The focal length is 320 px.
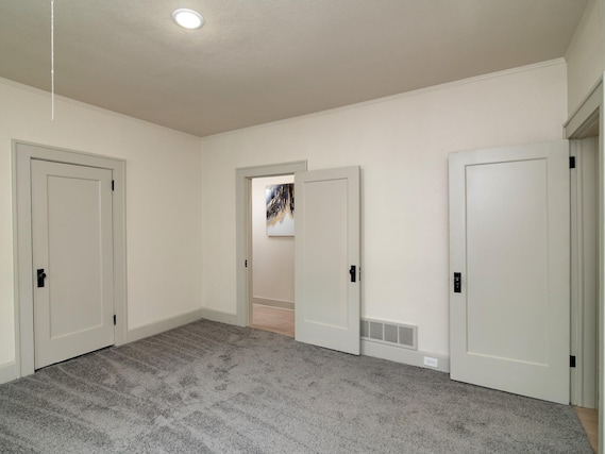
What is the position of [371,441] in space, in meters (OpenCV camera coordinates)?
(0.45, 1.41, 2.10)

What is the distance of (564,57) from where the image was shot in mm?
2719

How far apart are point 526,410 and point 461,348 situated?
23.7 inches

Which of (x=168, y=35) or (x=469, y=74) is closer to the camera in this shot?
(x=168, y=35)

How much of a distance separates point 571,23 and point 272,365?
3.67 meters

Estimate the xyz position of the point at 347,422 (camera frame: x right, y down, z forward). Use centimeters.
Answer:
(32, 141, 231)

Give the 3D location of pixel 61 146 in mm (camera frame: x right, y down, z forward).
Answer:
(-2565, -858, 3245)

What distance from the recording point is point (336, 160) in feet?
12.5

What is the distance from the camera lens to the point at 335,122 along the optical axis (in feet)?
12.5

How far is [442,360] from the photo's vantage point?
3.17 metres

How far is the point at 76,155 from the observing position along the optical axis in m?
3.37

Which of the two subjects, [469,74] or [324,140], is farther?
[324,140]

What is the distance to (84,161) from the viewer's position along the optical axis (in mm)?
3451

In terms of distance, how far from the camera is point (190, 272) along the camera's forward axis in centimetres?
476

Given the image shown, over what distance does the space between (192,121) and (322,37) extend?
2409 mm

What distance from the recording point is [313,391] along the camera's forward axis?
2.73 m

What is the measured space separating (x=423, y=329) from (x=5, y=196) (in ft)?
13.9

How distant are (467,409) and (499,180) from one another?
1884 mm

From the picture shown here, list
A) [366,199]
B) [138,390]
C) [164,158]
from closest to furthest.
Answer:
[138,390], [366,199], [164,158]

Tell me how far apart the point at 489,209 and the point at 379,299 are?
1413 millimetres

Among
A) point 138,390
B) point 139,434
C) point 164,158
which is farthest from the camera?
point 164,158

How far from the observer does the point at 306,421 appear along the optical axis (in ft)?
7.58
